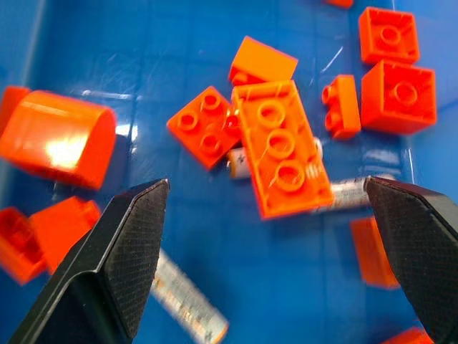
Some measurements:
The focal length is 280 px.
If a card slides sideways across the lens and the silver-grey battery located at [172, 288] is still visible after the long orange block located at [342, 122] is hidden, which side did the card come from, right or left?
Right.
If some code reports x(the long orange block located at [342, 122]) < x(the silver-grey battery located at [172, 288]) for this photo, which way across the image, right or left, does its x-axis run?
Left.
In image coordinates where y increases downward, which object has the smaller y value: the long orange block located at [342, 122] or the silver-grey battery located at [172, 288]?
The long orange block.
